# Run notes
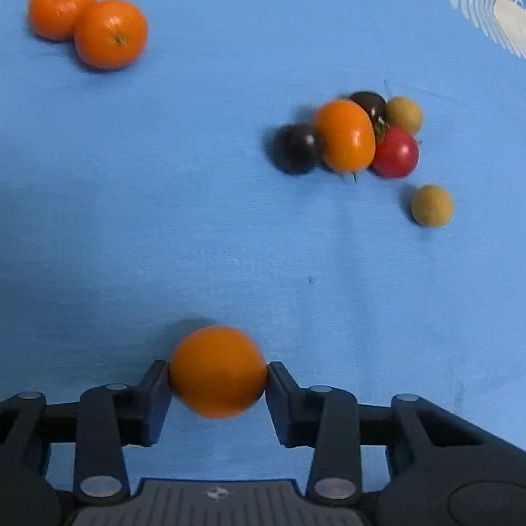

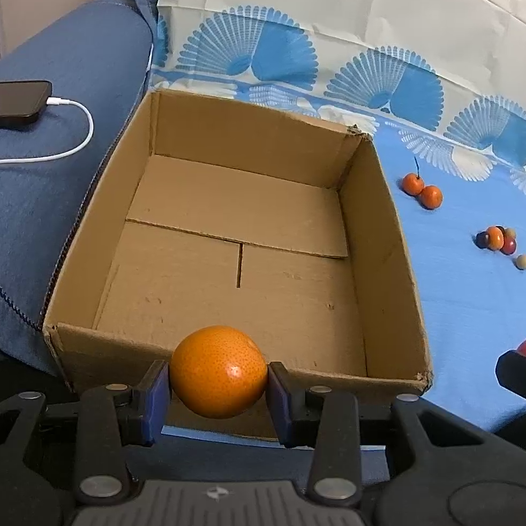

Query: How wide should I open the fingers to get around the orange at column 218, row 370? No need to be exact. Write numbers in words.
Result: Three centimetres
